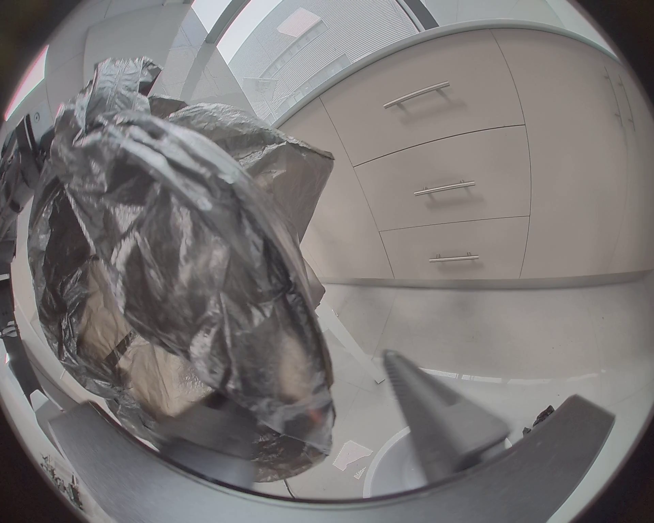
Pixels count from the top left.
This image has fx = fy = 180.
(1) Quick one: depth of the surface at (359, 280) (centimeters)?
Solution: Depth: 90 centimeters.
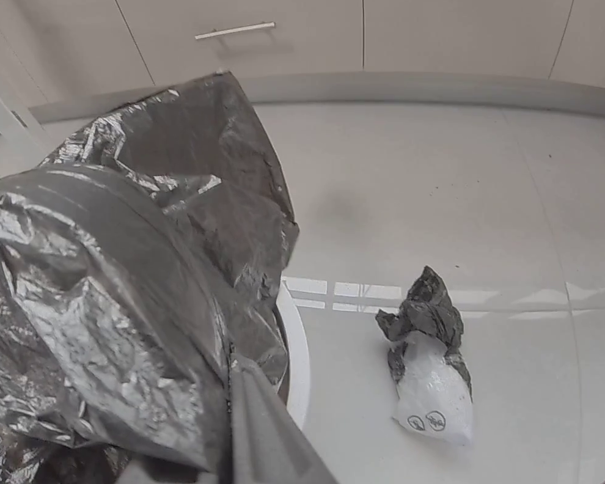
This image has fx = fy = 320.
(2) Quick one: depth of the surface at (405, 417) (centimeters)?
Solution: Depth: 36 centimeters.
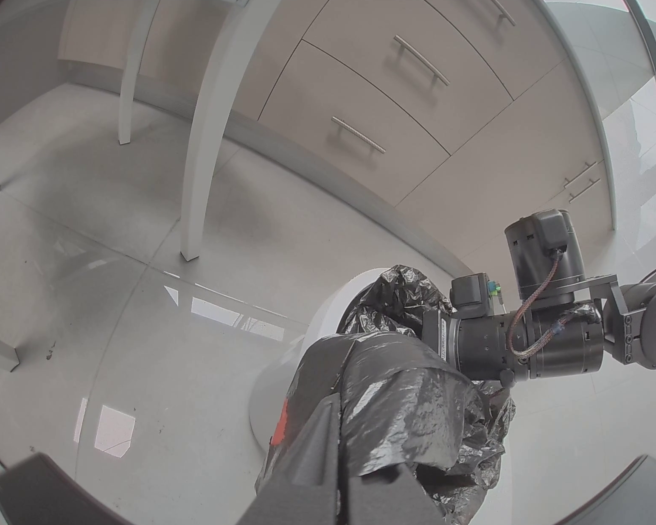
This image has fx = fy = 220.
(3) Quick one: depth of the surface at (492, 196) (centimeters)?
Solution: Depth: 57 centimeters.
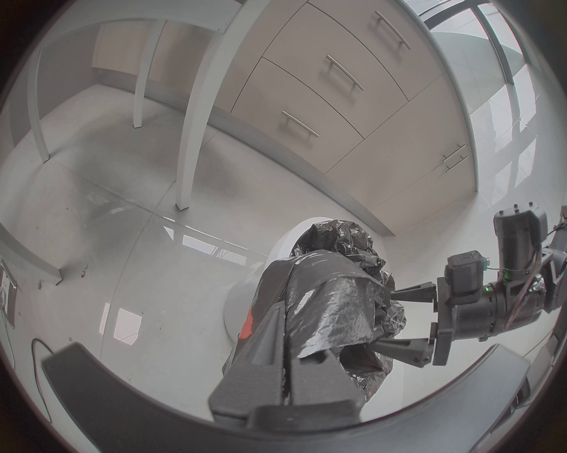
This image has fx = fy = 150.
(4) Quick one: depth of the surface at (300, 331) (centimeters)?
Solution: Depth: 6 centimeters.
